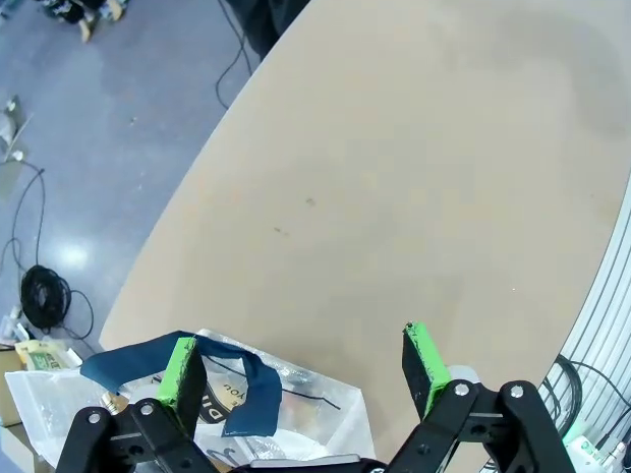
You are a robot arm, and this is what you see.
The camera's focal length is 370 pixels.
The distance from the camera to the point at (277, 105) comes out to 0.52 meters.
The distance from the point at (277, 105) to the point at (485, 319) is 0.42 meters.
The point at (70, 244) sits 1.62 meters from the camera.
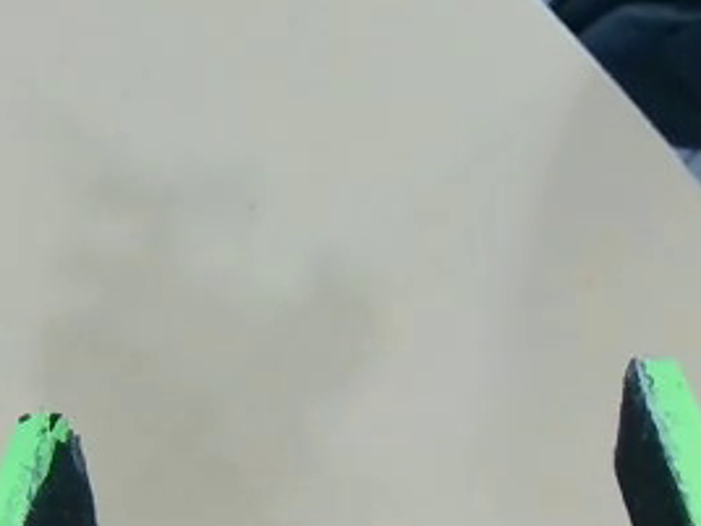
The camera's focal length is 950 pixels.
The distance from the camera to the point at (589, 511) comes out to 0.53 meters.
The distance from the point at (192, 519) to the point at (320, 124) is 0.22 meters.
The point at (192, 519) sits 0.48 meters from the camera.
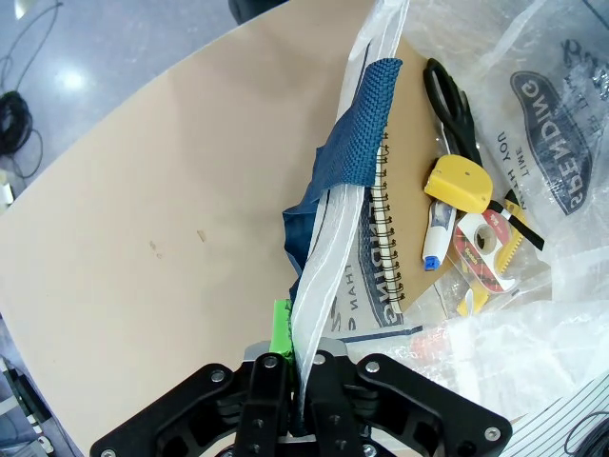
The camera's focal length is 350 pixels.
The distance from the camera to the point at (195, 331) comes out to 0.36 meters.
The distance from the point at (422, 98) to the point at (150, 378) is 0.43 meters.
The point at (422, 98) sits 0.30 meters from the camera.
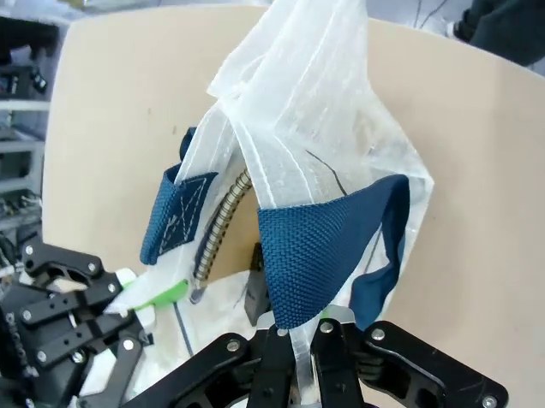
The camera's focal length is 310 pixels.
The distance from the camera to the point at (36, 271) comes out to 0.14 meters.
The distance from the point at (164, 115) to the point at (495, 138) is 0.43 meters.
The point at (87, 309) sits 0.14 meters from the camera.
